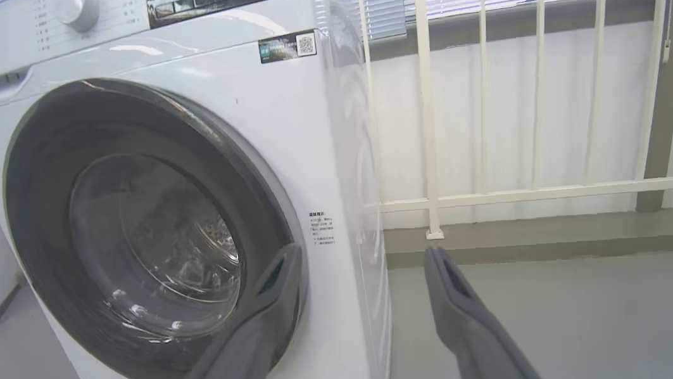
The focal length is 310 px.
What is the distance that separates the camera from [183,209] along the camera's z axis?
0.504m

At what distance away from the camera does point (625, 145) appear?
3.445 feet

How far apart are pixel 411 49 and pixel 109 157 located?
0.983 m

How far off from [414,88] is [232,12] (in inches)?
34.63

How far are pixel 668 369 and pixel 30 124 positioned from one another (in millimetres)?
1230

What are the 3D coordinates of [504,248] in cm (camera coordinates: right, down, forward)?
(62.6, 22.2, 112.4)

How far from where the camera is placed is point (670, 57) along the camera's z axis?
2.997 feet

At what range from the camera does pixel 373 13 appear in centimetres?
109.8

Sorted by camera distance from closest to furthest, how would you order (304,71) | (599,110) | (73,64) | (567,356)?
(304,71)
(73,64)
(567,356)
(599,110)

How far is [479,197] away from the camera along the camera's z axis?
1.166m

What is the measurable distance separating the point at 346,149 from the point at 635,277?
109.8cm

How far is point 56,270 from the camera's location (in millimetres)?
500

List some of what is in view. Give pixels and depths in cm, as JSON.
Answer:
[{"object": "door", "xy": [37, 229], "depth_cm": 48.2}, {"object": "white railing", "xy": [550, 190], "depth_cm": 111.3}]

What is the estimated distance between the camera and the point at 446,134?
3.878 feet

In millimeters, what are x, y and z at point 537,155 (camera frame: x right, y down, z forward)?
(737, -124, 1110)

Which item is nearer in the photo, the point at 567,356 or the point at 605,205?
the point at 567,356

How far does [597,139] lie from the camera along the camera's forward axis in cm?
106.8

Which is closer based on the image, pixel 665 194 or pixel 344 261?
pixel 344 261
